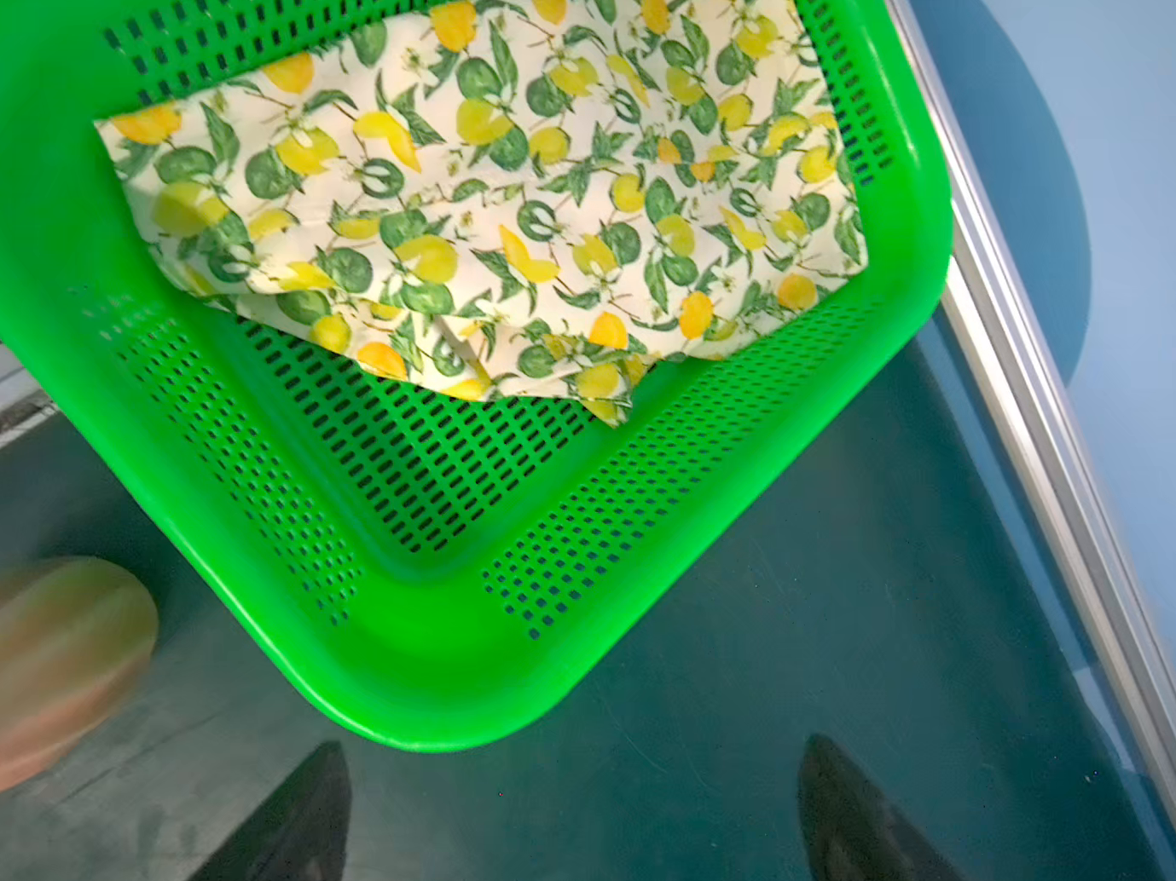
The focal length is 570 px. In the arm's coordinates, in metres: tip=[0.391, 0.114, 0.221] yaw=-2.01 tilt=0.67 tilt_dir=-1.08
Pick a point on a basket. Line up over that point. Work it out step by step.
Basket: at (434, 546)
Spot straight below the gripper: (401, 536)
Offset right in the image ~ 0.016 m
Offset up in the image ~ -0.007 m
Image right, in the arm's axes = (cos(yaw), sin(yaw)) = (cos(-2.01), sin(-2.01)) = (-0.425, -0.905)
Image up, in the arm's axes = (-sin(yaw), cos(yaw)) = (0.905, -0.425)
Move = offset right * image right + offset up * image up = 0.016 * (-0.425, -0.905) + (-0.007) * (0.905, -0.425) = (-0.013, -0.012) m
New position = tip + move = (0.391, 0.114) + (-0.013, -0.012) = (0.378, 0.102) m
Distance to move = sqrt((-0.013)**2 + (-0.012)**2) = 0.018 m
Already lined up (within 0.02 m)? 0.018 < 0.02, so yes
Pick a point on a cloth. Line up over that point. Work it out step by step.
Cloth: at (530, 192)
Spot straight below the gripper: (401, 536)
Offset right in the image ~ 0.047 m
Offset up in the image ~ 0.149 m
Image right, in the arm's axes = (cos(yaw), sin(yaw)) = (cos(-2.01), sin(-2.01)) = (-0.425, -0.905)
Image up, in the arm's axes = (-sin(yaw), cos(yaw)) = (0.905, -0.425)
Move = offset right * image right + offset up * image up = 0.047 * (-0.425, -0.905) + 0.149 * (0.905, -0.425) = (0.115, -0.106) m
New position = tip + move = (0.391, 0.114) + (0.115, -0.106) = (0.506, 0.008) m
Distance to move = sqrt(0.115**2 + (-0.106)**2) = 0.156 m
Already lined up (within 0.02 m)? 0.156 >= 0.02, so no
